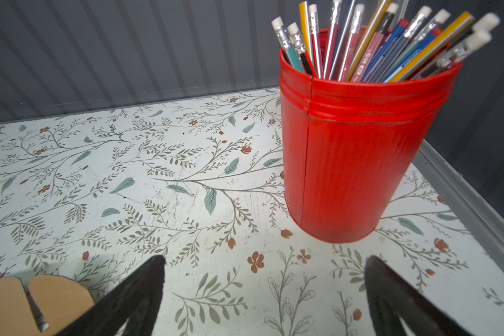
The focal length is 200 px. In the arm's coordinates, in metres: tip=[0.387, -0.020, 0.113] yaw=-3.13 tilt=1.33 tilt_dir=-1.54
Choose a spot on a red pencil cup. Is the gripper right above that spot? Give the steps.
Red pencil cup: pixel (361, 150)
Spot straight below the gripper: (270, 322)
Offset right in the image ≈ 0.061 m
Offset up in the image ≈ 0.053 m
Image right, in the arm's axes = (cos(yaw), sin(yaw)) = (cos(-3.13), sin(-3.13)) = (-1.000, -0.012)
Image up, in the arm's axes = (-sin(yaw), cos(yaw)) = (0.012, -1.000)
Move = offset right × image right + offset up × image up = 0.061 × (-1.000, -0.012) + 0.053 × (0.012, -1.000) = (-0.060, -0.054) m
Goal = tip + move = (0.387, -0.020) + (-0.060, -0.054) = (0.327, -0.074) m
Distance to move = √((-0.060)² + (-0.054)²) = 0.081 m
Lined up (within 0.02 m)? 0.081 ≥ 0.02, so no
